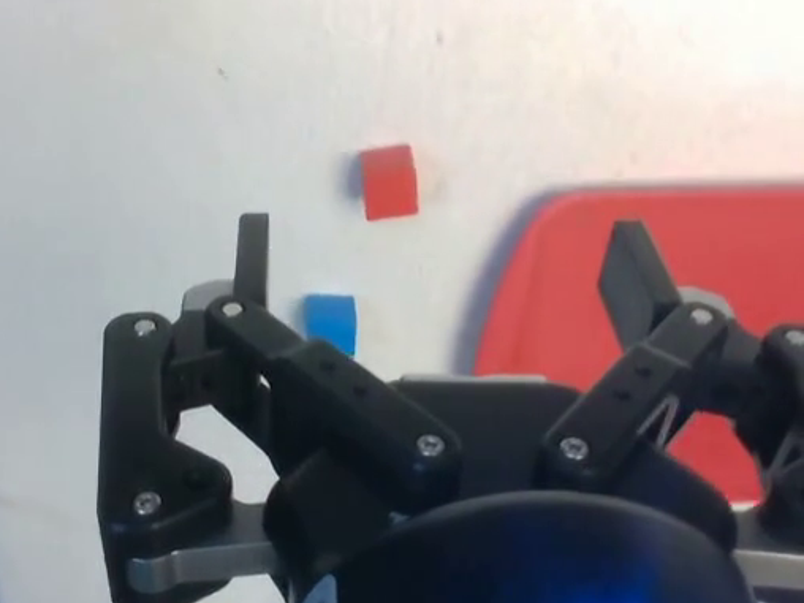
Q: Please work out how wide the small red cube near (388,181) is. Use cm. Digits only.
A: 2.9
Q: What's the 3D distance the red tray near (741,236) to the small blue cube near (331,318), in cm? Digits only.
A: 24.6
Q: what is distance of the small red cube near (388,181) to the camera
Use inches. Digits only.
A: 20.3
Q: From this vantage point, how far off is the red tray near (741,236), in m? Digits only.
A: 0.573
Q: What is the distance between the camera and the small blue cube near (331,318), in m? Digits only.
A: 0.580
